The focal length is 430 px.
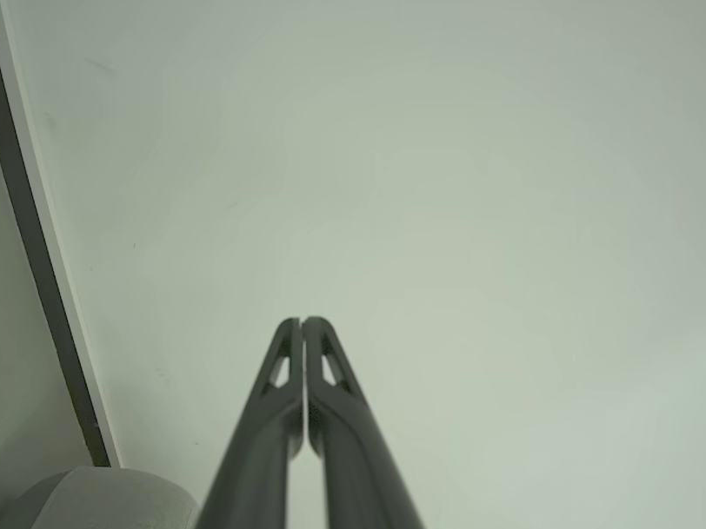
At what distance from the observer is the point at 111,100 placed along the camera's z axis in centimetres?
59.8

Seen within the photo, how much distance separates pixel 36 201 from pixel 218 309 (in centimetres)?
34.6

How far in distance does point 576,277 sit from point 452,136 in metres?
0.341

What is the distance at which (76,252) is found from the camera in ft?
2.220

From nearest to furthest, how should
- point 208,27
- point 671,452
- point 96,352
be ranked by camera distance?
point 208,27 < point 96,352 < point 671,452

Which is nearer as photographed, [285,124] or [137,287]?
[285,124]

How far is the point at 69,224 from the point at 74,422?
437 mm

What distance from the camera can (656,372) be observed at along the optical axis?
878 mm

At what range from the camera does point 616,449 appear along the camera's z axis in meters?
0.949

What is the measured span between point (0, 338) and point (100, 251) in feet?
0.680

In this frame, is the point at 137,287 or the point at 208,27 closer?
the point at 208,27

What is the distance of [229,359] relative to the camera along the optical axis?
0.787 m

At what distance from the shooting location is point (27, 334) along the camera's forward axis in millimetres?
652

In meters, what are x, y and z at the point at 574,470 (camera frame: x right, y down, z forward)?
(0.488, 0.458, 0.966)

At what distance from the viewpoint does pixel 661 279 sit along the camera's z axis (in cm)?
80.4

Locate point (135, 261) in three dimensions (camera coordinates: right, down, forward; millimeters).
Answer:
(-377, -8, 695)

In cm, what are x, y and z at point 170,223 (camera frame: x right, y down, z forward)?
(-30.1, -6.9, 67.7)

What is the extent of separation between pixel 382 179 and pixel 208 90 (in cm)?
29.2

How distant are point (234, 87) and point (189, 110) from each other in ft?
0.249

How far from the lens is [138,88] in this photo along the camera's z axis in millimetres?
597

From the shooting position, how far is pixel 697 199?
753 mm

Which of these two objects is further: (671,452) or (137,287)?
(671,452)

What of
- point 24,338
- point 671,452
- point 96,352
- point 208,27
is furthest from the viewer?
point 671,452
